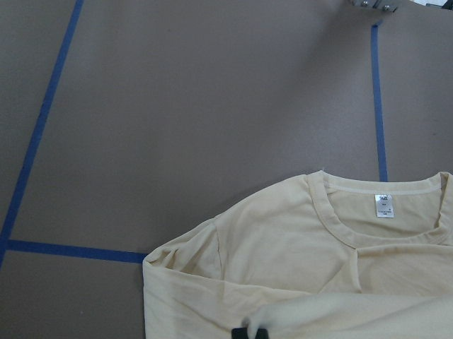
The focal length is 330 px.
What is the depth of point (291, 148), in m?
0.35
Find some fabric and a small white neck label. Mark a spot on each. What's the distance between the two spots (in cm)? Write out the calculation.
Fabric: at (301, 261), depth ≈ 31.1 cm
Small white neck label: at (384, 204), depth ≈ 34.6 cm
Offset across the image ≈ 10.8 cm
Depth offset = 34.6 − 31.1 = 3.5 cm
Distance = √(offset across the image² + depth offset²) = √(10.8² + 3.5²) = 11.4 cm
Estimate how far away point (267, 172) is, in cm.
34.0
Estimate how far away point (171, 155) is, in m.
0.33
